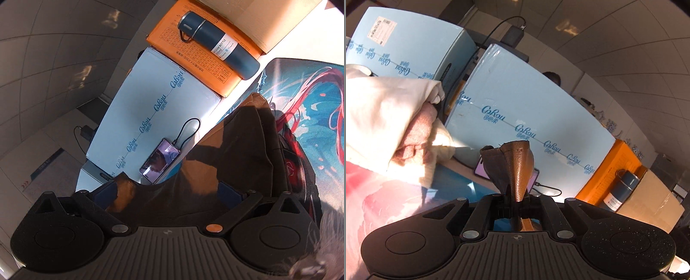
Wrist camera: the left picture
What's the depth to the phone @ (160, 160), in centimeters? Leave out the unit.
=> 52.3
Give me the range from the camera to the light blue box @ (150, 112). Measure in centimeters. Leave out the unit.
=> 48.7
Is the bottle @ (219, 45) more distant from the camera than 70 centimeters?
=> Nope
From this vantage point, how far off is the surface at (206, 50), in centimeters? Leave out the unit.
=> 37.5
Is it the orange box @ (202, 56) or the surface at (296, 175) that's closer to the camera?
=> surface at (296, 175)
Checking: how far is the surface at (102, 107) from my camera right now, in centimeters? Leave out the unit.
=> 392.2
